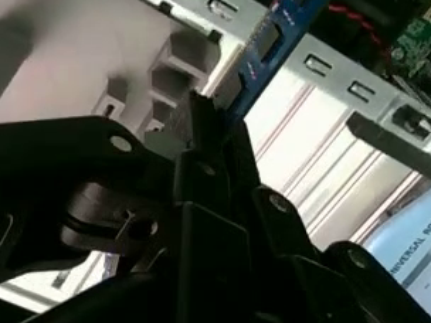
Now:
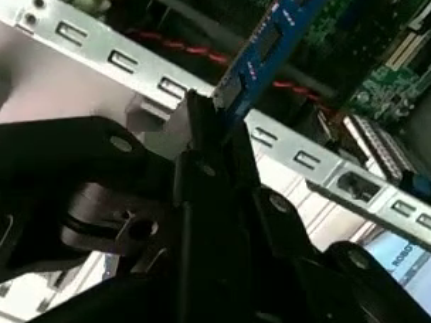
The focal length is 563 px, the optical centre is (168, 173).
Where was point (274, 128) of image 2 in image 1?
[328, 54]
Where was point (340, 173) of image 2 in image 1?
[396, 107]
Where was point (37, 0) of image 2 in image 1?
out of view
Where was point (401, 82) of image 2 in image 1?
out of view
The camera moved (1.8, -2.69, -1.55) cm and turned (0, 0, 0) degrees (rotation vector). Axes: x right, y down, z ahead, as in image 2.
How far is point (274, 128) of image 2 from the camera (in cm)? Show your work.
Same point in image 1: (328, 54)
Lens distortion: small
Without the rotation = (328, 54) rotated by (0, 0, 0) degrees = (328, 54)
Shift in y = 54 − 128 = -74 px
Pixels from centre = 54 − 173 = -119 px
Depth = (focal length × move down − pixels from centre × move ahead) ÷ shift = (563 × (-2.69) − (-119) × (-1.55)) ÷ (-74) = (-1514.47 − 184.45) ÷ (-74) = -1698.92 ÷ (-74) = 23.0 cm
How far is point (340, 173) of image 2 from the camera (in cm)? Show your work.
Same point in image 1: (396, 107)
Lens distortion: small
Without the rotation = (396, 107) rotated by (0, 0, 0) degrees = (396, 107)
Shift in y = 107 − 173 = -66 px
Pixels from centre = 107 − 173 = -66 px
Depth = (focal length × move down − pixels from centre × move ahead) ÷ shift = (563 × (-2.69) − (-66) × (-1.55)) ÷ (-66) = (-1514.47 − 102.3) ÷ (-66) = -1616.77 ÷ (-66) = 24.5 cm
